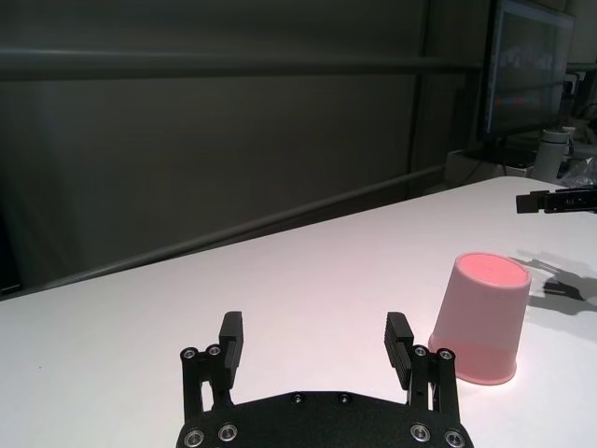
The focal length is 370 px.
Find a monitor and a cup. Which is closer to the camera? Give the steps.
Monitor: pixel (529, 35), depth: about 106.4 cm
Cup: pixel (486, 299), depth: about 24.7 cm
Comparison: 24.7 < 106.4
Closer to the camera: cup
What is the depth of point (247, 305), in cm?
36.5
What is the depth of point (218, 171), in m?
0.957
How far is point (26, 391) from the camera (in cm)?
26.4
